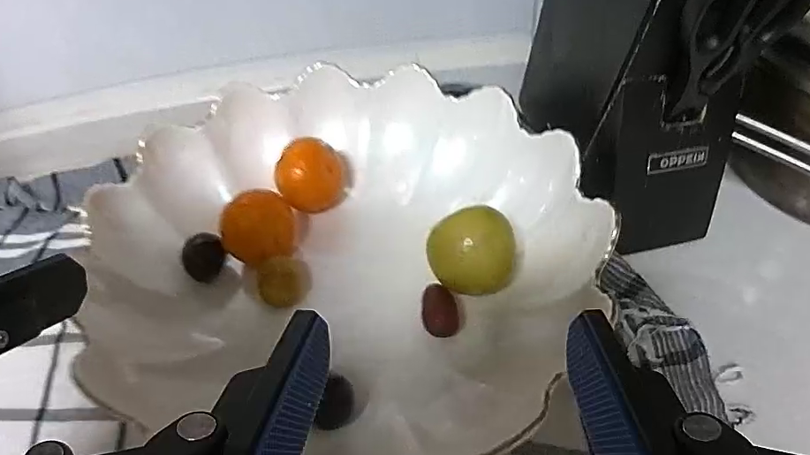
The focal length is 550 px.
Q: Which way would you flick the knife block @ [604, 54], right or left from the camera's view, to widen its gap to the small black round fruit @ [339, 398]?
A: right
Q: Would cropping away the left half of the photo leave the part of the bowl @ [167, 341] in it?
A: no
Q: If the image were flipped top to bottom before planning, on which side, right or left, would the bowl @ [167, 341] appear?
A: left
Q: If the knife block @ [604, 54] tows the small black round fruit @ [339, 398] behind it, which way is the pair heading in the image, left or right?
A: right
